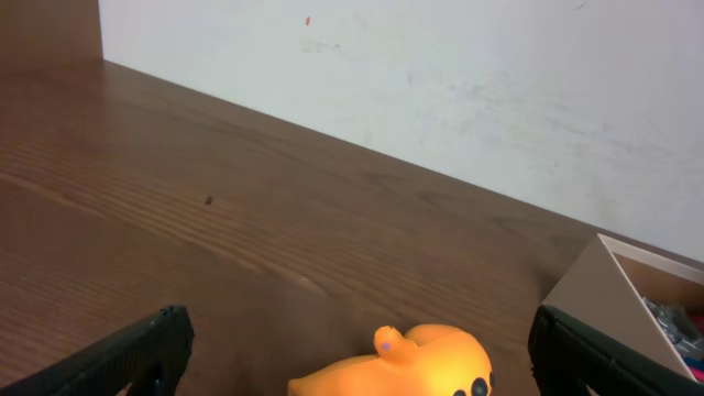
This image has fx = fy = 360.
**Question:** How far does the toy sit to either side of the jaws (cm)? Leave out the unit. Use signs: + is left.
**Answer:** -4.5

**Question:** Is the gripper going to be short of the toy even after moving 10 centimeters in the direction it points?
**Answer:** No.

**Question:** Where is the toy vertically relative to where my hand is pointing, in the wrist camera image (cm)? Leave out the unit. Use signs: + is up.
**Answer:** -10.7

